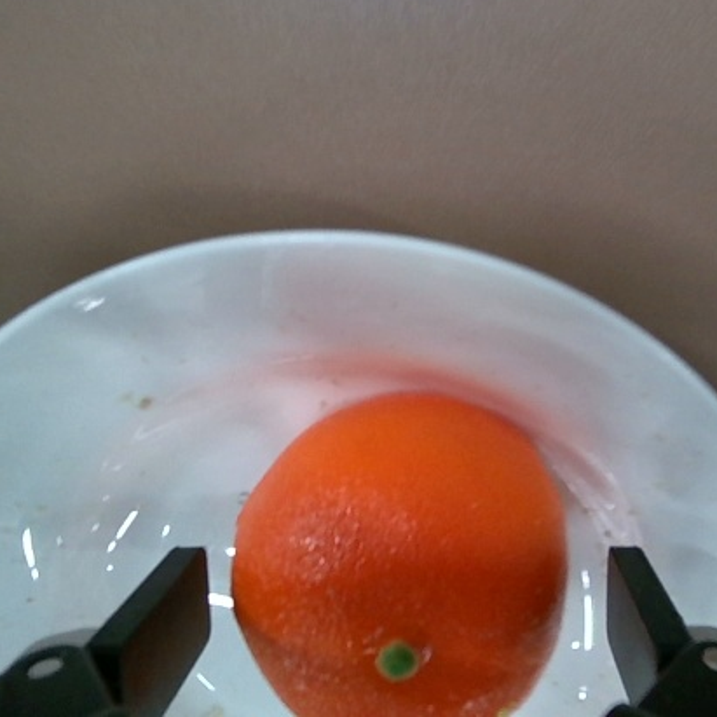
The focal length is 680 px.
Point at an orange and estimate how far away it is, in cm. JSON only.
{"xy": [402, 559], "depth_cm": 12.9}
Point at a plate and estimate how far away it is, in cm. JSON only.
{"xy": [103, 437], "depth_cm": 16.5}
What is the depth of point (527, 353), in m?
0.149
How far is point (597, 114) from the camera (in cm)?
15.8
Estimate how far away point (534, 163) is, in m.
0.161
